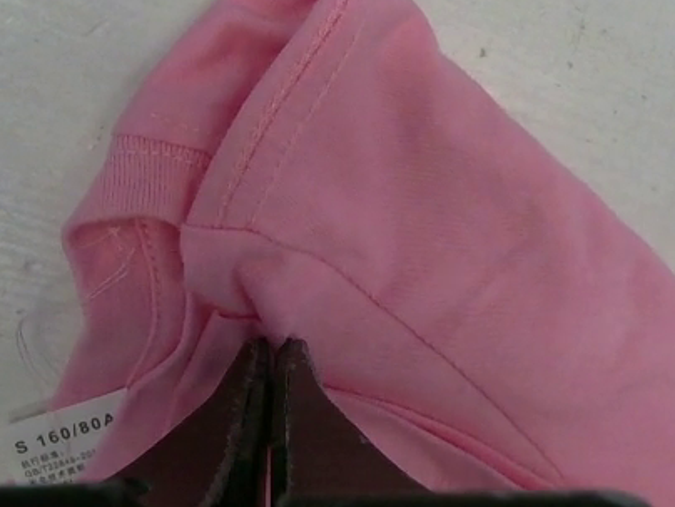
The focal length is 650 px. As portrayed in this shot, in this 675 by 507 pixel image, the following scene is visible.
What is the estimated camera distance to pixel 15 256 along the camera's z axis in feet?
0.449

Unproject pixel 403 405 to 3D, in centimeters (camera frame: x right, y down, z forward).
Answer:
(1.7, 3.9, 16.9)

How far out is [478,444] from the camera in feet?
0.575

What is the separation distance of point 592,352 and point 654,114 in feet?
0.208

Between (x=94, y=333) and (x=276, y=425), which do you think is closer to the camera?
(x=276, y=425)

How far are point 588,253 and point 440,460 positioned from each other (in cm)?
6.6

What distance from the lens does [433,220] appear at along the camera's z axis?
0.156 meters

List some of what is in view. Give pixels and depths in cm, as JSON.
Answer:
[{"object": "pink cloth", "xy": [471, 220], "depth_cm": 15.8}, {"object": "size label", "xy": [62, 430], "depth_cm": 14.7}]

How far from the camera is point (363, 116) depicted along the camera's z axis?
5.69 inches

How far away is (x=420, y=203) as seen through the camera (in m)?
0.154

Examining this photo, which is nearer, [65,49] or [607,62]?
[65,49]

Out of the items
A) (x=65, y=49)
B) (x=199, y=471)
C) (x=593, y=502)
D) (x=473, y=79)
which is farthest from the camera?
(x=473, y=79)

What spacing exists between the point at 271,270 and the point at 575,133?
82mm

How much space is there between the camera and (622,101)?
16.2 centimetres

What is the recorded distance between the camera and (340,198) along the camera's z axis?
0.486ft

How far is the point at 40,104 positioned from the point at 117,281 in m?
0.040

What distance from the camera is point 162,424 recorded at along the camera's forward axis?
0.489ft

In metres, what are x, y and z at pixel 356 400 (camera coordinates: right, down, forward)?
(0.005, 0.037, 0.164)
